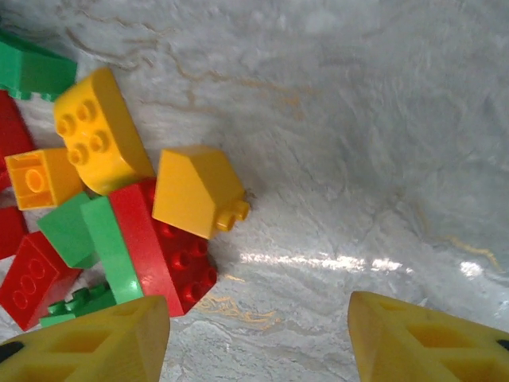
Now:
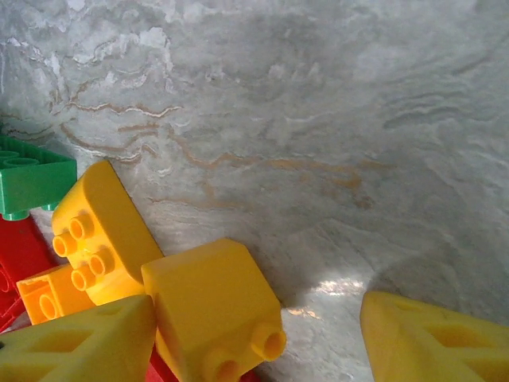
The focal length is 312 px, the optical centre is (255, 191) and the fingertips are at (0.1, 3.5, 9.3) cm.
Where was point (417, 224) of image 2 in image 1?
[329, 132]
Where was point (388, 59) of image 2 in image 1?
[327, 21]
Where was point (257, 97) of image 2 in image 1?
[239, 32]
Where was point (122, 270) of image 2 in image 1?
[115, 151]
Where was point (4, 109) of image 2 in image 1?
[5, 3]
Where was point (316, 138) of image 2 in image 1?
[275, 68]
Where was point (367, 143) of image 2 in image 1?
[306, 75]
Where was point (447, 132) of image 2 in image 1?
[353, 73]
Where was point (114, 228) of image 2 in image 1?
[112, 118]
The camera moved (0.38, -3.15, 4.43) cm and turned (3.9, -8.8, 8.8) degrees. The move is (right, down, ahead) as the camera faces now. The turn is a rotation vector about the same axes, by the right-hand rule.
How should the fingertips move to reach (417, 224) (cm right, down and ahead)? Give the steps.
In image 1: (329, 132)
Lens distortion: small
Corrected for the turn = (329, 132) rotated by (-3.9, 8.8, -8.8) degrees = (372, 137)
Parallax in y = 137 - 224 = -87 px
Pixels from centre = 137 - 191 = -54 px
Depth = (focal length * move down - pixels from centre * move ahead) / parallax = (312 * (-3.15) - (-54) * 4.43) / (-87) = (-982.8 - (-239.22)) / (-87) = -743.58 / (-87) = 8.5 cm
Right of the camera = (x - centre x) * depth / focal length = (417 - 255) * 8.5 / 312 = 4.4 cm
Down from the camera = (y - centre y) * depth / focal length = (224 - 191) * 8.5 / 312 = 0.9 cm
Offset = (right, down, depth) - fingertips = (4.4, 0.9, 8.5) - (0.1, 3.5, 9.3) = (4.3, -2.6, -0.8) cm
Between the fingers? no
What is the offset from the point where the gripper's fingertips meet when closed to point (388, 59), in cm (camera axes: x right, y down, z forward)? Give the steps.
In image 1: (327, 21)
Lens distortion: small
Corrected for the turn = (327, 21) rotated by (-3.9, 8.8, -8.8) degrees = (350, 29)
Parallax in x = 350 - 388 = -38 px
Pixels from centre = 350 - 255 = 95 px
Depth = (focal length * move right - pixels from centre * move ahead) / parallax = (312 * 0.38 - 95 * 4.43) / (-38) = (118.56 - 420.85) / (-38) = -302.29 / (-38) = 8.0 cm
Right of the camera = (x - centre x) * depth / focal length = (388 - 255) * 8.0 / 312 = 3.4 cm
Down from the camera = (y - centre y) * depth / focal length = (59 - 191) * 8.0 / 312 = -3.4 cm
Offset = (right, down, depth) - fingertips = (3.4, -3.4, 8.0) - (0.1, 3.5, 9.3) = (3.3, -6.9, -1.3) cm
Between the fingers? no
